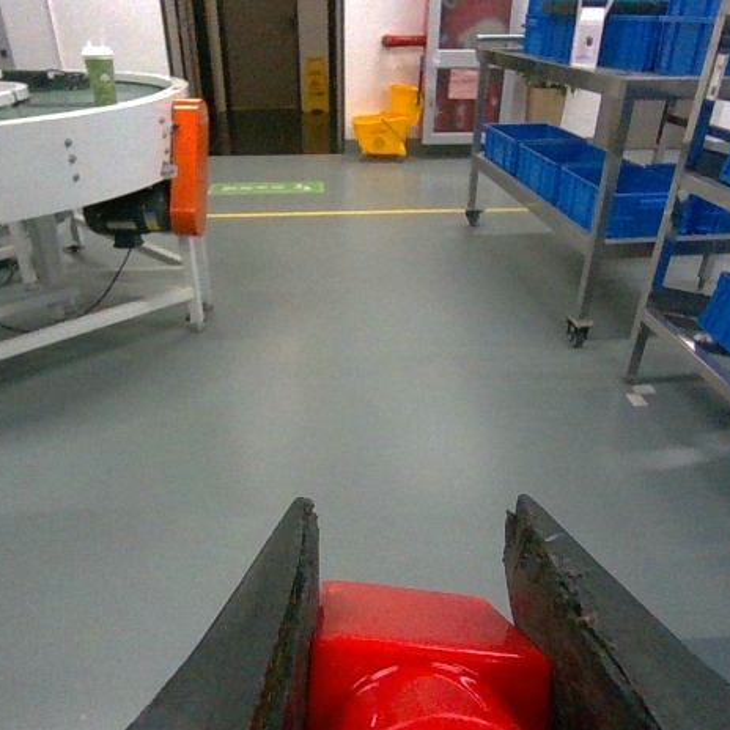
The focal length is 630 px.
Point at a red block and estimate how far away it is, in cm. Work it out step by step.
Position in the image: (420, 672)
Edge pixels: (311, 667), (550, 679)
Size in pixels = sqrt((550 - 311)^2 + (679 - 667)^2) = 239 px
Actual size ≈ 3.1 cm
Depth = focal length * actual size / size in pixels = 630 * 3.1 / 239 = 8.2 cm
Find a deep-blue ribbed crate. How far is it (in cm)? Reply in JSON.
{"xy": [636, 216], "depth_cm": 212.3}
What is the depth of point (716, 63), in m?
1.61
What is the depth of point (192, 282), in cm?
234.4
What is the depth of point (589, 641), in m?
0.07
